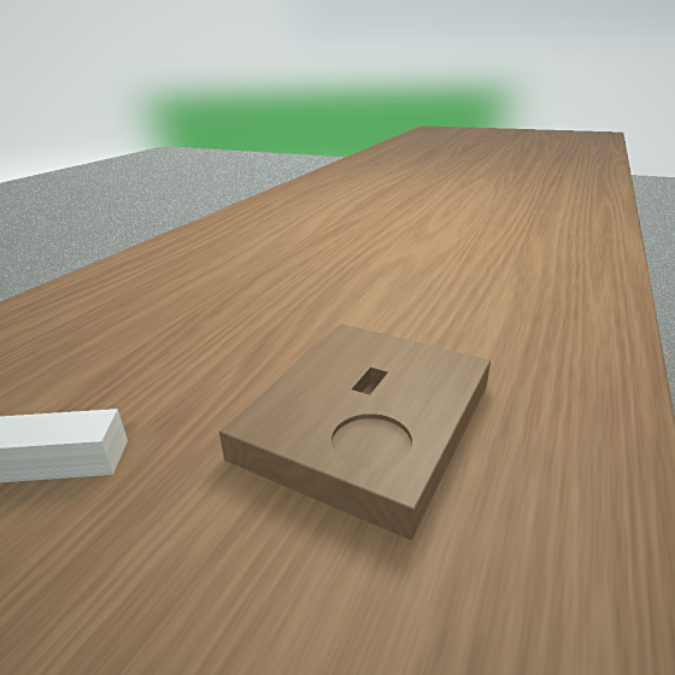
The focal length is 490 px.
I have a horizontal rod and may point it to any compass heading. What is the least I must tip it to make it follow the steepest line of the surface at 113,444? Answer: 90 deg.
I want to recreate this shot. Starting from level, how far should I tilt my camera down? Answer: 30 deg.
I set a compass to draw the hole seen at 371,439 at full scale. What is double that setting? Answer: 0.04 m.
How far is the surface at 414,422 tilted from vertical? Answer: 90 deg.
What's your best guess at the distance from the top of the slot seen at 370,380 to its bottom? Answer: 0.01 m.
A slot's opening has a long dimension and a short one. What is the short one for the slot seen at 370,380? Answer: 0.01 m.
